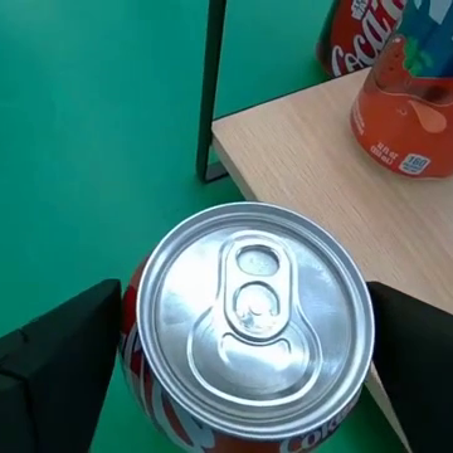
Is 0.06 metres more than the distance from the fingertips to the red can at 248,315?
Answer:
yes
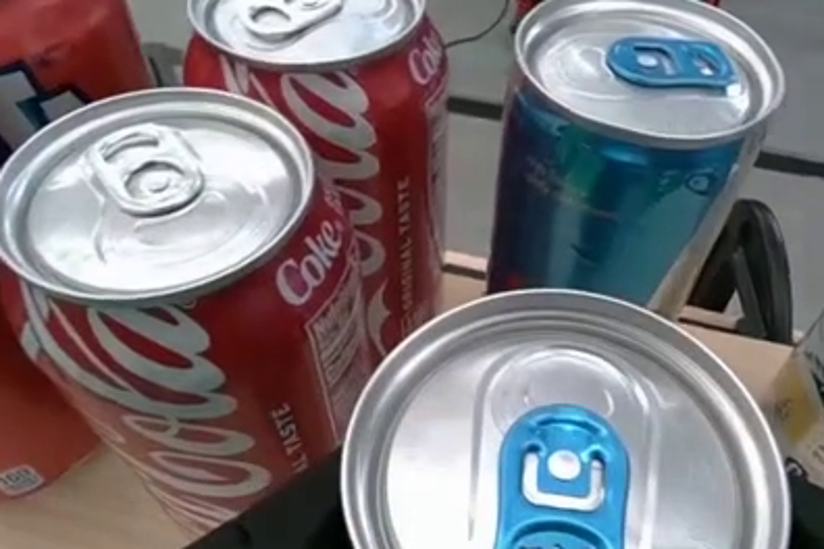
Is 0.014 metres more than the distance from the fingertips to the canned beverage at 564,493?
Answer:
no
